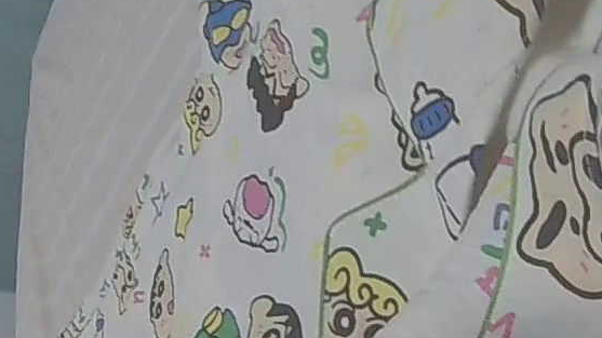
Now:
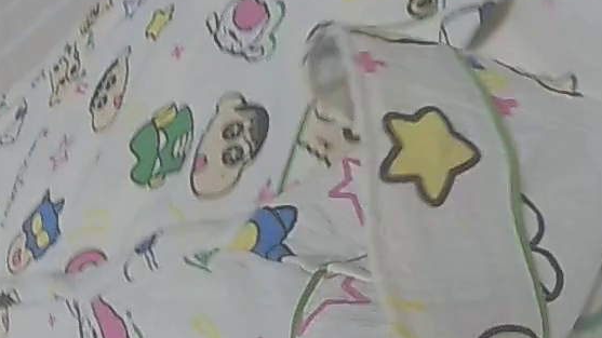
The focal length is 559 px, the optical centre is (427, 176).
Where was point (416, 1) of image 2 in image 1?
[409, 152]
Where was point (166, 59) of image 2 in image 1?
[199, 260]
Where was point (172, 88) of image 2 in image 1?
[211, 290]
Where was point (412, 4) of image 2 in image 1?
[406, 156]
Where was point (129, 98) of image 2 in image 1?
[178, 305]
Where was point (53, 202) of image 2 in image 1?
out of view
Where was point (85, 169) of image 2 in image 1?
out of view
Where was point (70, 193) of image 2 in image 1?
out of view
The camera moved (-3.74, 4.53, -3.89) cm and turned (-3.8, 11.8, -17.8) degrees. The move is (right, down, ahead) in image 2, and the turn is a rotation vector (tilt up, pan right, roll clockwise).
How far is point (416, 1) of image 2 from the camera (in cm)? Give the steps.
Match in image 1: (409, 152)
Lens distortion: small
Without the rotation = (409, 152) rotated by (3.8, -11.8, 17.8) degrees = (307, 91)
Disparity in x = 307 - 416 = -109 px
Pixels from centre = 307 - 427 = -120 px
Depth = (focal length * move right - pixels from centre * move ahead) / disparity = (559 * (-3.74) - (-120) * (-3.89)) / (-109) = (-2090.66 - 466.8) / (-109) = -2557.46 / (-109) = 23.5 cm
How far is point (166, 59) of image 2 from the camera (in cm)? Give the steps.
Match in image 1: (199, 260)
Lens distortion: too large to triangulate
Estimated depth ~ 29.7 cm
